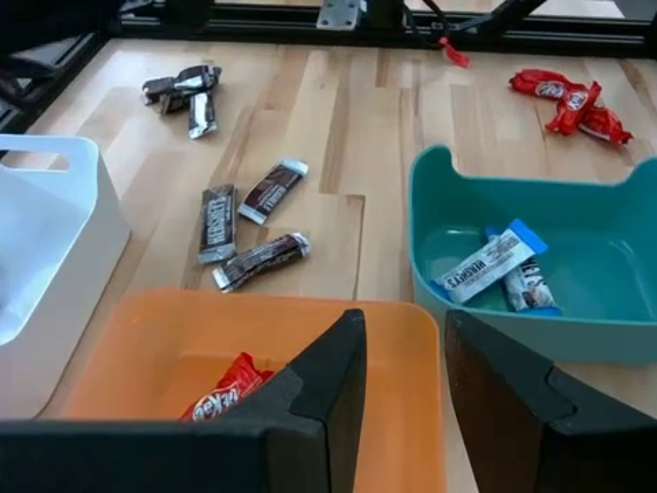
In the camera's view, which direction should the gripper travel to reach the red candy @ x=576, y=102, right or left?
right
The red candy @ x=576, y=102 sits toward which compass direction, east or west, if this photo was taken with the camera level and looking north?
east
In a list sorted by decreasing x-coordinate, would an object exactly at the image centre come after or before the white tray @ x=41, y=214?
before
